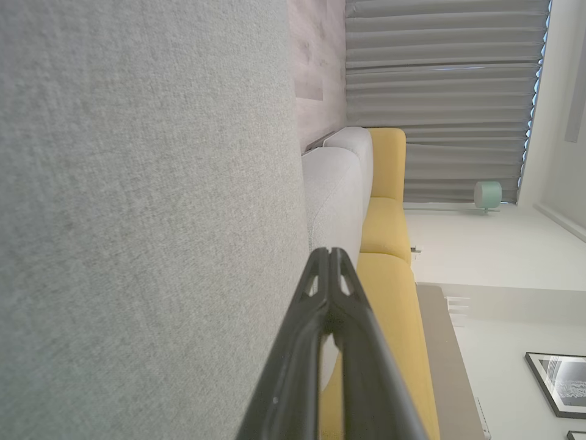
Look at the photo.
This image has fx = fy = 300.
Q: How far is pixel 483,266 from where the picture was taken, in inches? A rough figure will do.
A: Approximately 80 inches.
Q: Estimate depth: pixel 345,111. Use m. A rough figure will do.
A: It's roughly 3.35 metres from the lens.
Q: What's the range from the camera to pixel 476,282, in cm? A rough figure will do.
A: About 185 centimetres.
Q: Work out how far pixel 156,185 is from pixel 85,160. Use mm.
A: My estimate is 34 millimetres.
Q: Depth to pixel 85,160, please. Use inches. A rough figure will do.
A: The depth is 5 inches.
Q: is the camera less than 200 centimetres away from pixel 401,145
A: No
